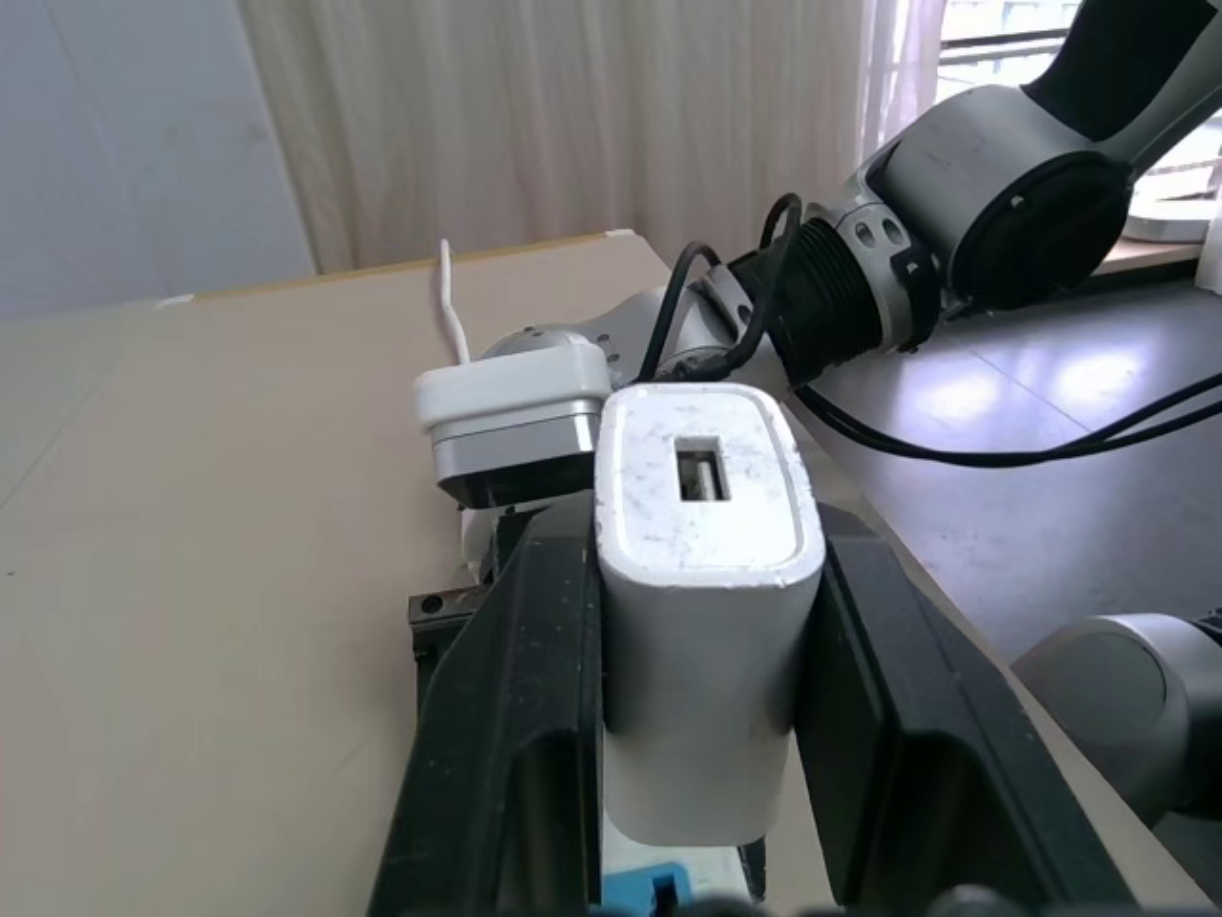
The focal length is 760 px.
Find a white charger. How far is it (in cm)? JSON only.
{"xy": [701, 602], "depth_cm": 7.2}
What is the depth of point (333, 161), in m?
1.115
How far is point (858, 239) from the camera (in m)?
0.276
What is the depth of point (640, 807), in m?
0.093
